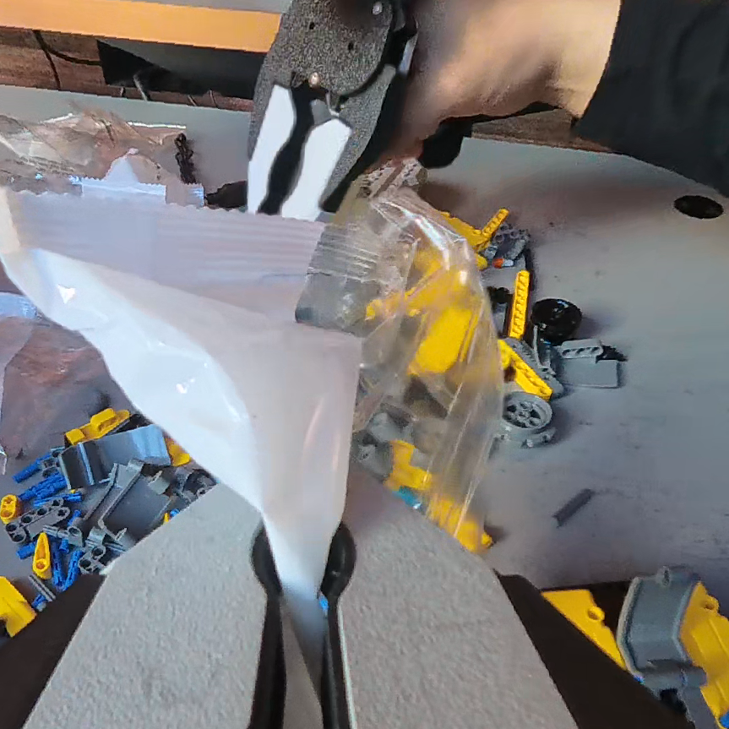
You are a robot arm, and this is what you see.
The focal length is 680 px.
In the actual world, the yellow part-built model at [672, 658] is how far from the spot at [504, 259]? 326mm
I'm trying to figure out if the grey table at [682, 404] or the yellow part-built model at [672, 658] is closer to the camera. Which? The yellow part-built model
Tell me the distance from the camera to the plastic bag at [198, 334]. 100mm
